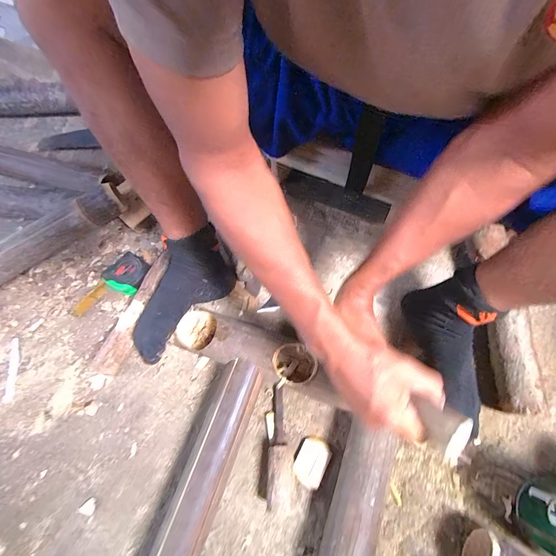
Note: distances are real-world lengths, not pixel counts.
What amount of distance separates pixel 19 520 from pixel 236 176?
60.5 centimetres

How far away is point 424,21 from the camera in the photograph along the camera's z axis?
0.168 metres

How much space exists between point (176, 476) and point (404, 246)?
473 millimetres

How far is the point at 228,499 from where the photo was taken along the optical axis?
17.54 inches

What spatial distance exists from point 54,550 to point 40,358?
299 mm

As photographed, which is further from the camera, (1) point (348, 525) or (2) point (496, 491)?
(2) point (496, 491)

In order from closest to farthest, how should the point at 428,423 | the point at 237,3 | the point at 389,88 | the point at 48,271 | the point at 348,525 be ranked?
the point at 237,3 → the point at 389,88 → the point at 428,423 → the point at 348,525 → the point at 48,271

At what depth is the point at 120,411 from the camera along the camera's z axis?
0.502m

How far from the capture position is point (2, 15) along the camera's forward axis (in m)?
0.970

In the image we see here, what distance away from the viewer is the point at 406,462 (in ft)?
1.458

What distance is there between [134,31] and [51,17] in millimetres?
162

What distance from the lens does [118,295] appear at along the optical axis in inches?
23.10

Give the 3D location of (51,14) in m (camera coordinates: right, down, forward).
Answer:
(-0.211, -0.245, 0.278)

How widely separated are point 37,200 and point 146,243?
0.231 m

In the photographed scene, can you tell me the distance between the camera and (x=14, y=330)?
57.9 cm

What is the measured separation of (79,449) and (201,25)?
592mm

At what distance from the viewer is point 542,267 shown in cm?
31.5

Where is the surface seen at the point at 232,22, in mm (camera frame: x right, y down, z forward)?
(-30, -167, 196)

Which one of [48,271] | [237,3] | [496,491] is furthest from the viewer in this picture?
[48,271]

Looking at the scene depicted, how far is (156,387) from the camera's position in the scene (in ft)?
1.682

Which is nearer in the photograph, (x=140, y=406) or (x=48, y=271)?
(x=140, y=406)

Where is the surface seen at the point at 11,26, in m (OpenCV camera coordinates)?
(-0.842, -0.792, 0.943)

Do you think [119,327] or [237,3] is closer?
[237,3]
